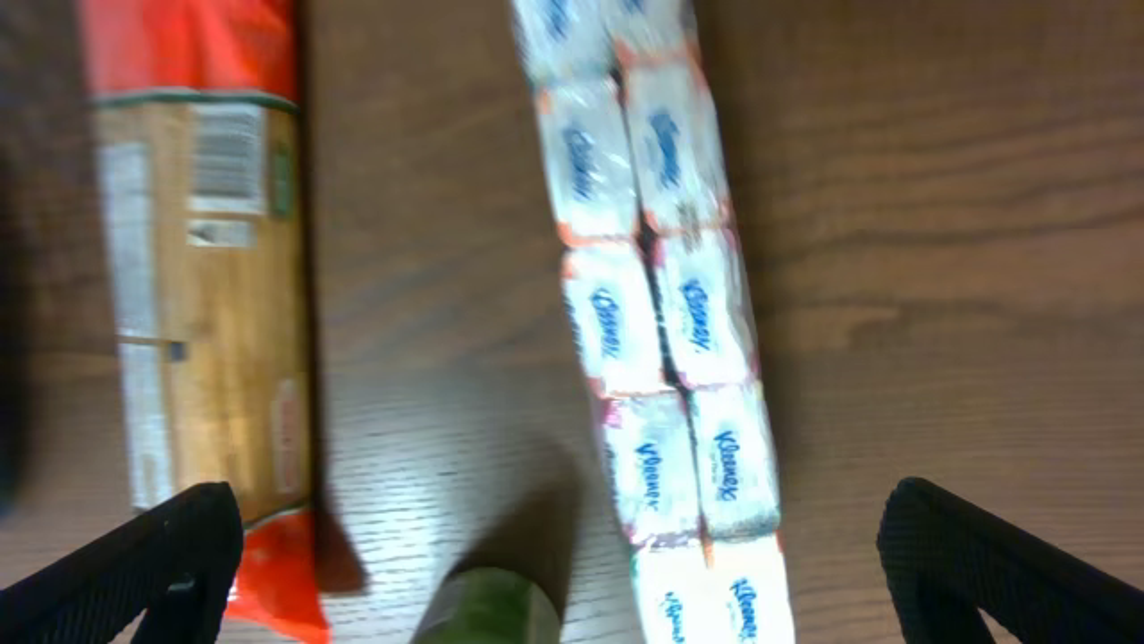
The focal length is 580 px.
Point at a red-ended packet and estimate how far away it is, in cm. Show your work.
Location: (192, 79)
Endpoints: (116, 326), (305, 315)
Apparent span = √((305 - 116)² + (326 - 315)²) = 189 px
True span ≈ 7.9 cm
Depth = focal length × true span / apparent span = 580 × 7.9 / 189 = 24.2 cm
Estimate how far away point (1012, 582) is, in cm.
6.7
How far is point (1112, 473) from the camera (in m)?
0.262
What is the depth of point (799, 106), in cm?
25.2
